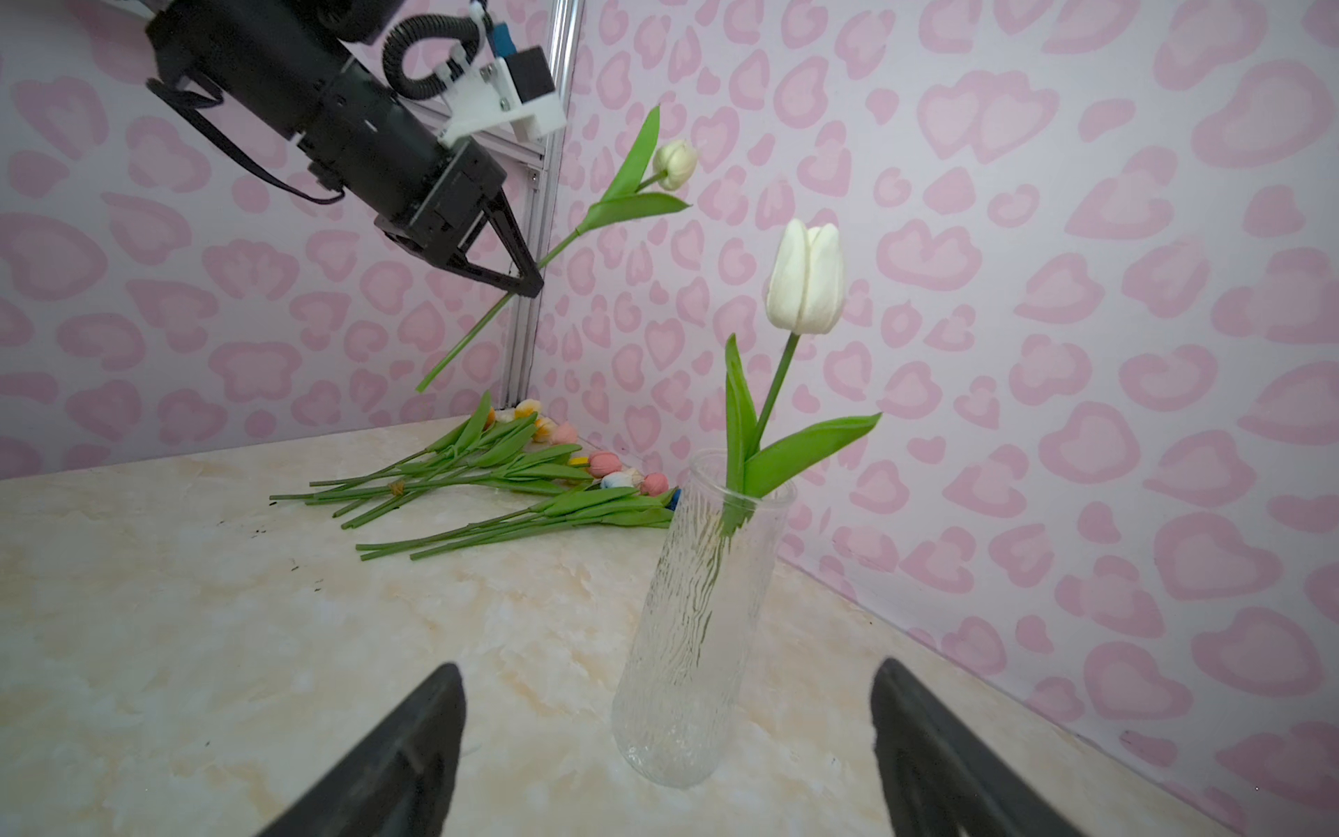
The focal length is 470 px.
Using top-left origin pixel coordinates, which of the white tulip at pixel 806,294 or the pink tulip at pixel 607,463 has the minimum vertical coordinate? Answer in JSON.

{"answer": "the white tulip"}

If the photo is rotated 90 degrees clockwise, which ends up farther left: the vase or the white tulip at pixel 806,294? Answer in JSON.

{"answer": "the vase"}

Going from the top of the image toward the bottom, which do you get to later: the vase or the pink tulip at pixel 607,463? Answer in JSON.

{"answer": "the vase"}

